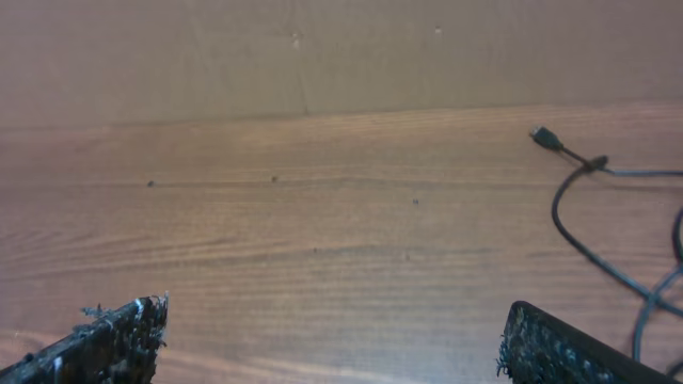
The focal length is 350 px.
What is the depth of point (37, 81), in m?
0.604
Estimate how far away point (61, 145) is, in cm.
61.0
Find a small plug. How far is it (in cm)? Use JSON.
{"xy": [541, 134], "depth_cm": 41.6}
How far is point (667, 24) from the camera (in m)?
0.398
